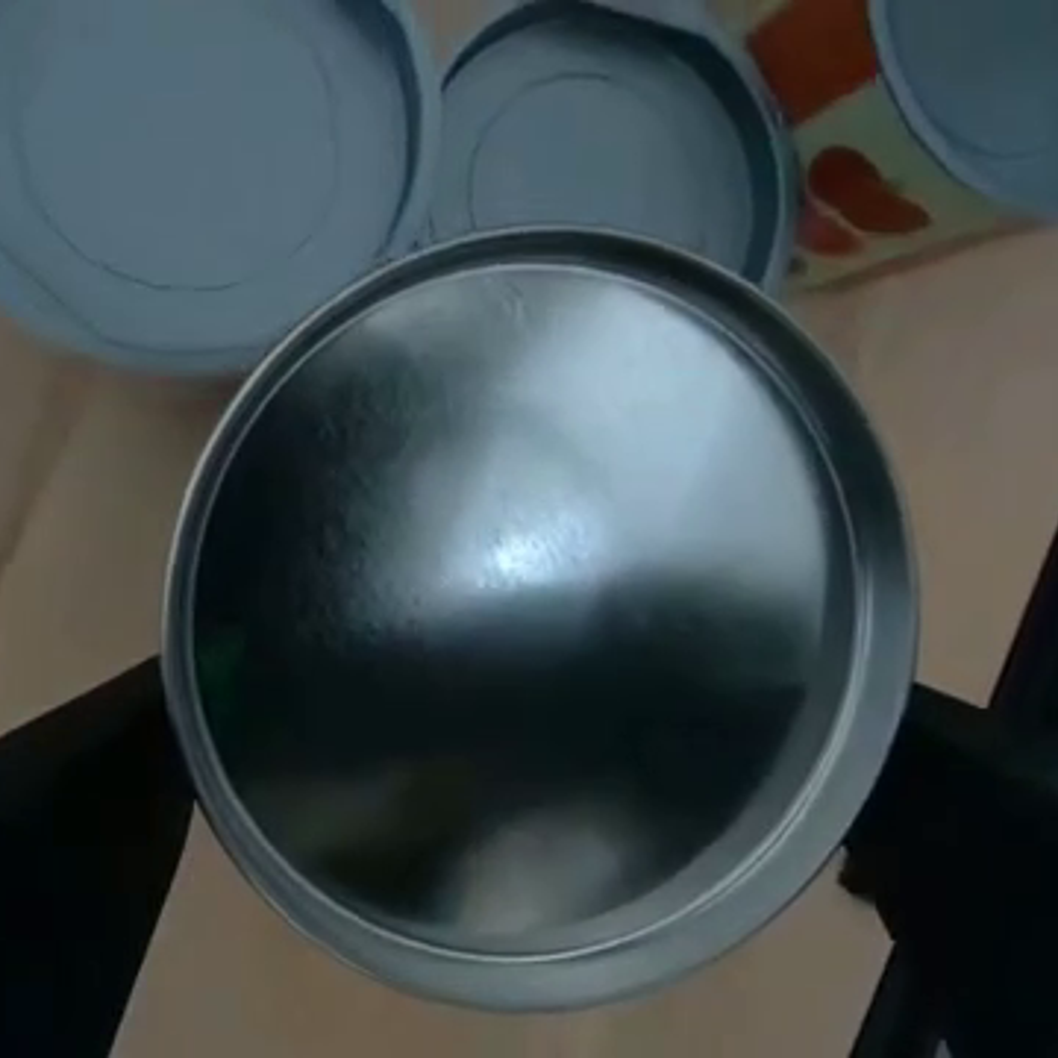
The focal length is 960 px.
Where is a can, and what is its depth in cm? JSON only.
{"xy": [545, 601], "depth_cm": 8.4}
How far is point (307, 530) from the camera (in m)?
0.082
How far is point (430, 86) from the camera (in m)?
0.115
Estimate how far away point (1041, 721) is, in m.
0.206
